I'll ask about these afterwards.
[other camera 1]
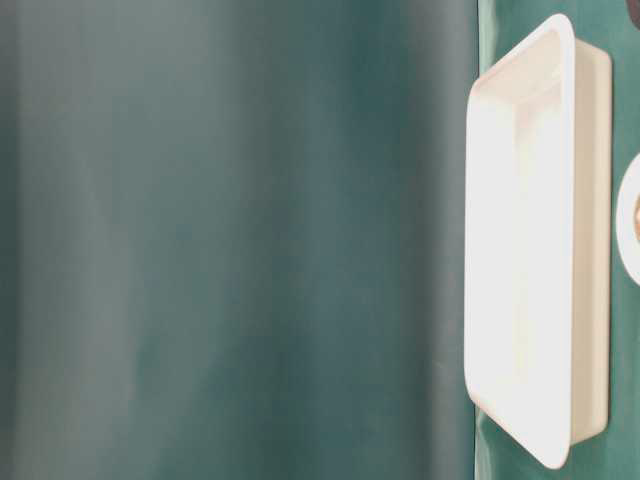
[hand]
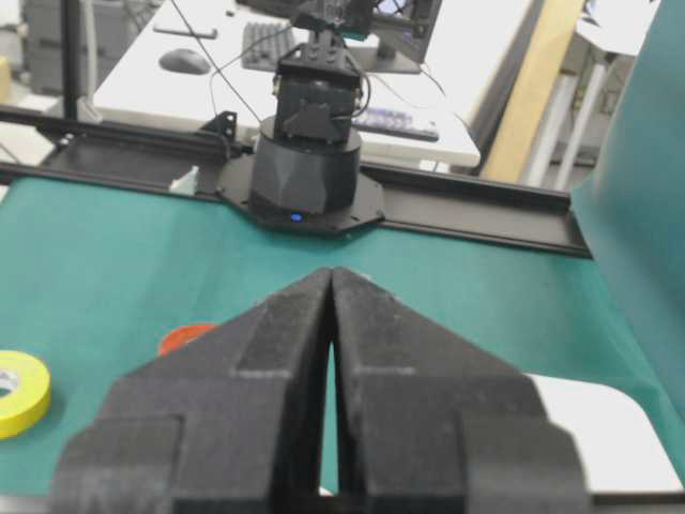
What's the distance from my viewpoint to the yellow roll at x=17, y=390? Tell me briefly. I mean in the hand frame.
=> I'd estimate 0.482 m.
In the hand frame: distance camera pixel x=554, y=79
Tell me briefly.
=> Around 1.897 m.
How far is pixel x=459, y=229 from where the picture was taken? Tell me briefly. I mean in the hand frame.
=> About 0.826 m from the camera.
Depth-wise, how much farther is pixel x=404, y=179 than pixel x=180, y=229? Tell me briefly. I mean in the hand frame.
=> by 0.183 m
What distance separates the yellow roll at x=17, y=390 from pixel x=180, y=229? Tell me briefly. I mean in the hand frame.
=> 0.286 m or so.
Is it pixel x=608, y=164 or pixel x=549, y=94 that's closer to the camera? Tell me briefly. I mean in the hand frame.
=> Pixel x=608, y=164 is closer to the camera.
